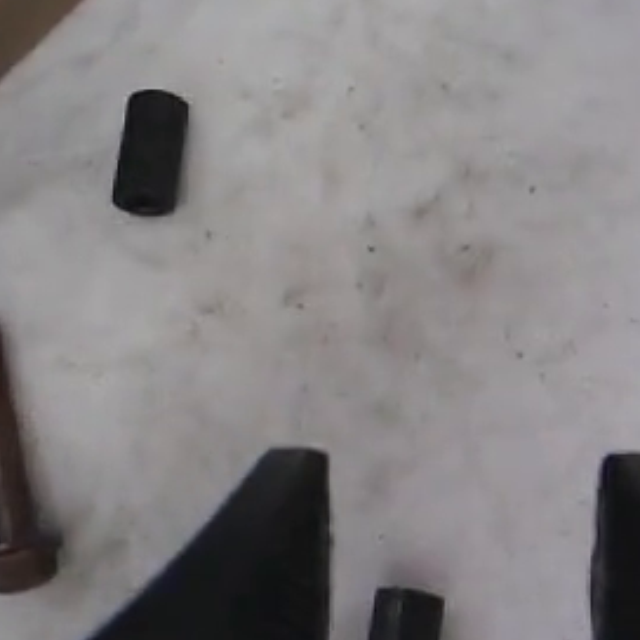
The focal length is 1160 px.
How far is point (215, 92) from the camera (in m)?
0.357
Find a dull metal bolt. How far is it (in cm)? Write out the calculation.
Position in the image: (24, 558)
Opposite edges: (3, 345), (21, 591)
Apparent size = sqrt((21 - 3)^2 + (591 - 345)^2) = 247 px
Actual size ≈ 6.5 cm
Distance = focal length * actual size / apparent size = 1160 * 6.5 / 247 = 30.5 cm
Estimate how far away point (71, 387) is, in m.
0.314
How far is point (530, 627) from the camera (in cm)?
30.5
